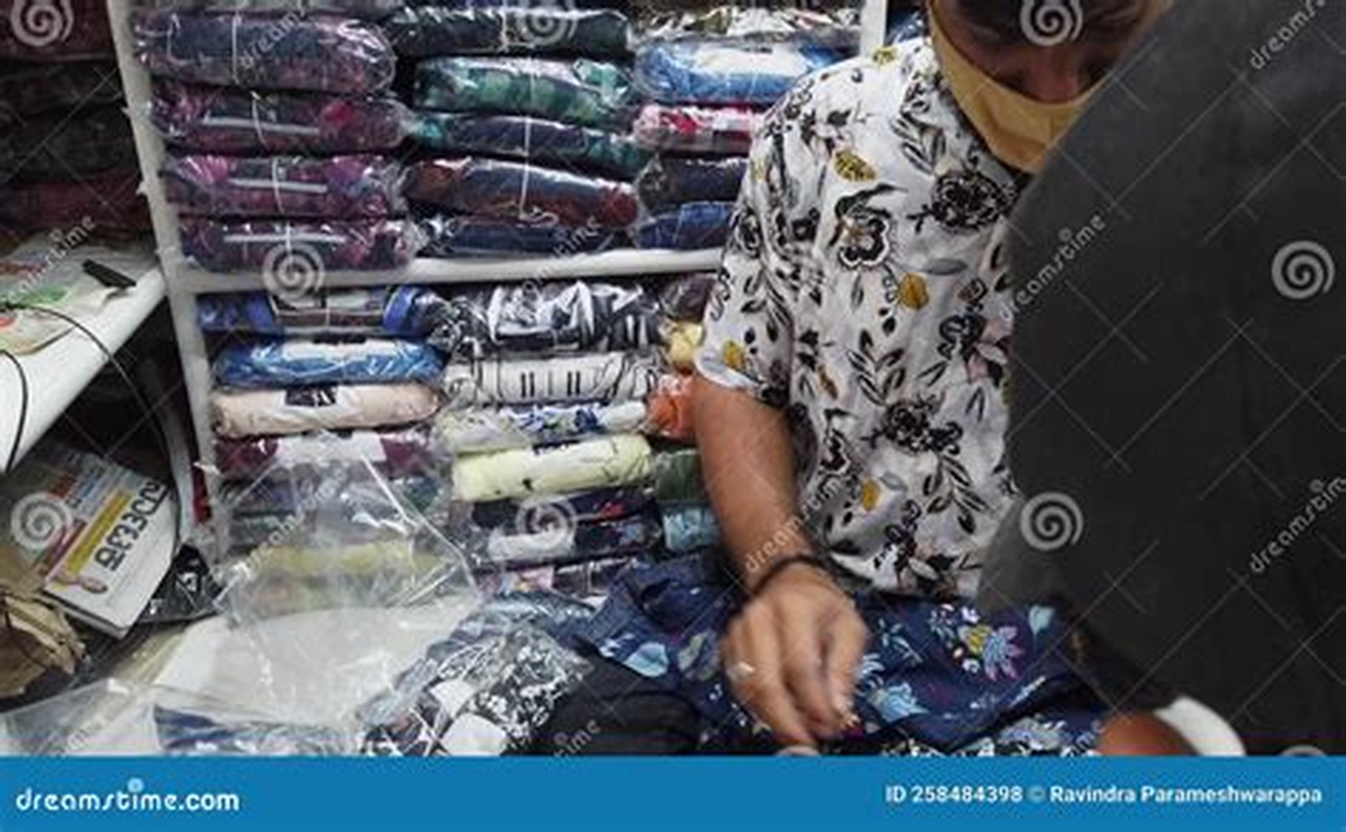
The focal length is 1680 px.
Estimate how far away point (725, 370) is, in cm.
175.9
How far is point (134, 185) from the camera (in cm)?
217.2
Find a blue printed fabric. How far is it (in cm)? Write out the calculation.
Position in the image: (898, 665)
Edges: (586, 626), (1097, 705)
Size in pixels = √((1097 − 586)² + (705 − 626)²) = 517 px
Physical size ≈ 47.6 cm
Distance = focal length × physical size ÷ size in pixels = 1680 × 47.6 ÷ 517 = 154.7 cm
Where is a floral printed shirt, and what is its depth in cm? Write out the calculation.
Position in the image: (876, 319)
Edges: (847, 63), (910, 592)
Size in pixels = √((910 − 847)² + (592 − 63)²) = 533 px
Physical size ≈ 50.7 cm
Distance = focal length × physical size ÷ size in pixels = 1680 × 50.7 ÷ 533 = 159.8 cm
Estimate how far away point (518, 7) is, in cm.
206.4
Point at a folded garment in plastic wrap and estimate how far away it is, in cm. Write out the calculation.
Position in the image: (265, 52)
Edges: (137, 41), (396, 63)
Size in pixels = √((396 − 137)² + (63 − 41)²) = 260 px
Physical size ≈ 30.7 cm
Distance = focal length × physical size ÷ size in pixels = 1680 × 30.7 ÷ 260 = 198.4 cm
